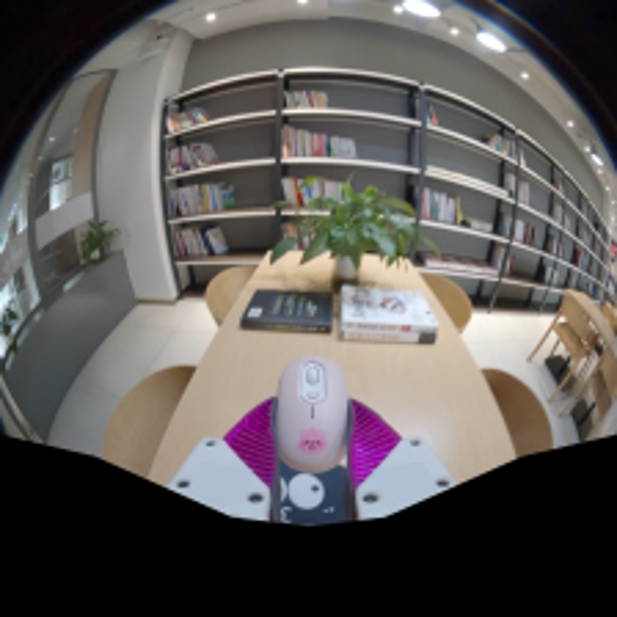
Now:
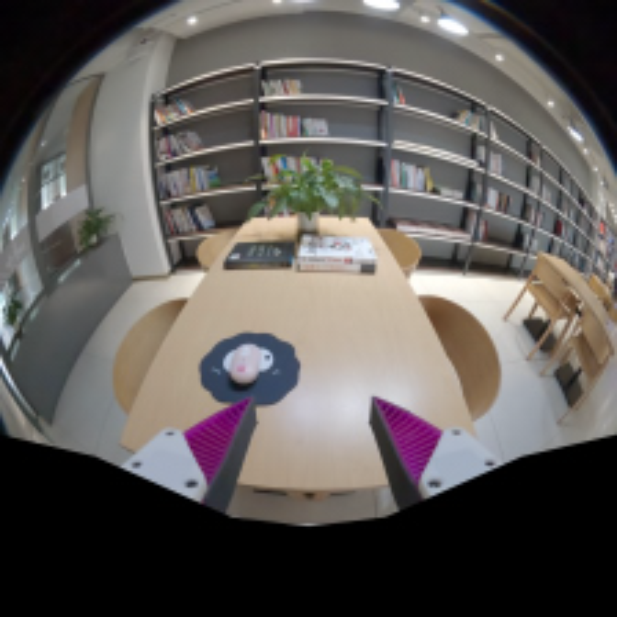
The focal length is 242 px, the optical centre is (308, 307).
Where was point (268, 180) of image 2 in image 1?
[289, 205]
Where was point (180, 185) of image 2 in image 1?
[191, 204]
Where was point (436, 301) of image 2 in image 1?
[496, 374]
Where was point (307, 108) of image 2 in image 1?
[334, 125]
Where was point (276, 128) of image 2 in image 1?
[300, 145]
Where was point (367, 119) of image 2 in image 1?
[397, 141]
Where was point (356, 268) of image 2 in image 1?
[414, 338]
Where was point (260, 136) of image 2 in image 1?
[282, 153]
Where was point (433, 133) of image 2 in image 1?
[464, 160]
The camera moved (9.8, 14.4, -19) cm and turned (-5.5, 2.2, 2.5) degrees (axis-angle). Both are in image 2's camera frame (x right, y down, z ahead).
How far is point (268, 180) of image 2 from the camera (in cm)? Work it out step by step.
Same point in image 1: (289, 205)
Lens distortion: too large to triangulate
Depth ≈ 200.9 cm
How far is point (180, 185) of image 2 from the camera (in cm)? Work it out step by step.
Same point in image 1: (191, 204)
Lens distortion: too large to triangulate
Depth ≈ 194.8 cm
